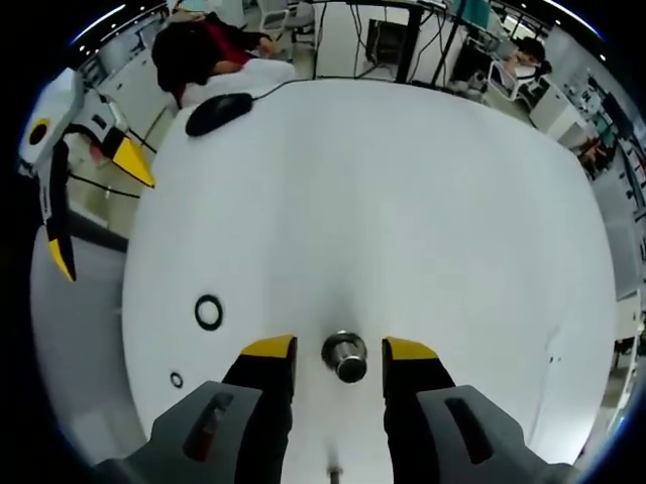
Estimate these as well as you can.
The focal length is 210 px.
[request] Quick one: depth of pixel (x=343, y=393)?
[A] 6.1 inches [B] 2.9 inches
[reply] [A] 6.1 inches
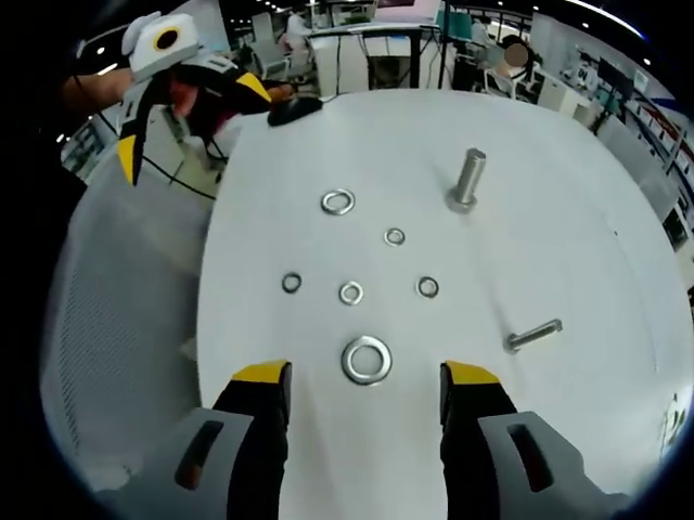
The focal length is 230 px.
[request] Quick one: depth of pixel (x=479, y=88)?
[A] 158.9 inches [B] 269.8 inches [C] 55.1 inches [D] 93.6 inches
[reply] [C] 55.1 inches
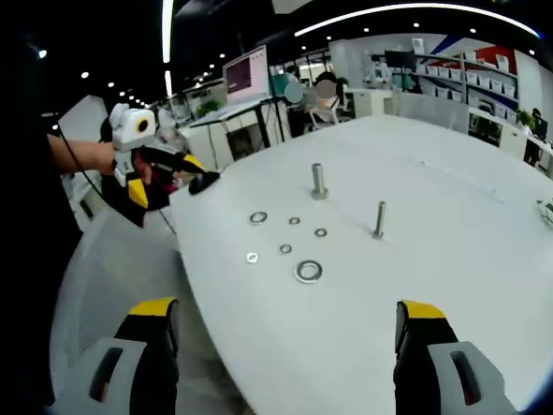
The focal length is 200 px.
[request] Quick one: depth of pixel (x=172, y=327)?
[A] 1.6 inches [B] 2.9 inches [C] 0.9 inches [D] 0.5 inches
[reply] [B] 2.9 inches
